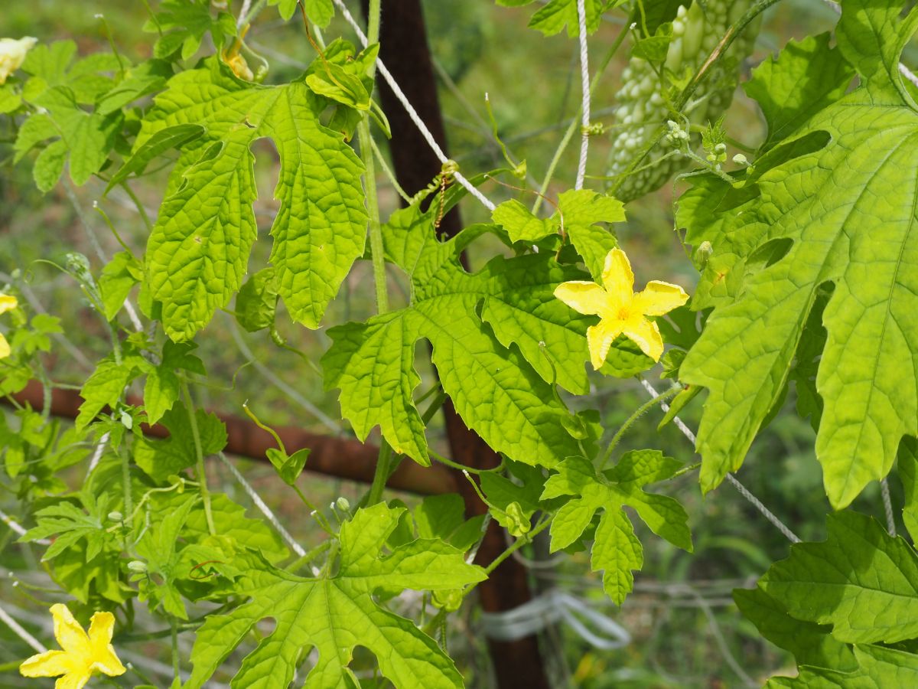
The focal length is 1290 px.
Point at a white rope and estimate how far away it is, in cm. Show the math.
Position in the image: (730, 476)
Endpoints: (641, 378), (795, 542)
Apparent span = sqrt((795 - 641)^2 + (542 - 378)^2) = 225 px
Real span: about 10.0 cm
Depth = focal length * real span / apparent span = 1290 * 10.0 / 225 = 57.3 cm
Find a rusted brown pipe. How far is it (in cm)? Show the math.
Position in the image: (294, 439)
Endpoints: (0, 399), (451, 483)
Apparent span = sqrt((451 - 0)^2 + (483 - 399)^2) = 459 px
Real span: about 27.7 cm
Depth = focal length * real span / apparent span = 1290 * 27.7 / 459 = 77.8 cm
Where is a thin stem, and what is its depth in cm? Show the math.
Position in the image: (373, 216)
Endpoints: (364, 119), (382, 311)
Apparent span = sqrt((382 - 364)^2 + (311 - 119)^2) = 193 px
Real span: about 8.6 cm
Depth = focal length * real span / apparent span = 1290 * 8.6 / 193 = 57.5 cm
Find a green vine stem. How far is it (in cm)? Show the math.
Position in the image: (198, 458)
Endpoints: (183, 380), (213, 534)
Apparent span = sqrt((213 - 183)^2 + (534 - 380)^2) = 157 px
Real span: about 7.5 cm
Depth = focal length * real span / apparent span = 1290 * 7.5 / 157 = 61.6 cm
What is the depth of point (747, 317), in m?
0.481
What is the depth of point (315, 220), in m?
0.548
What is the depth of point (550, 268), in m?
0.542
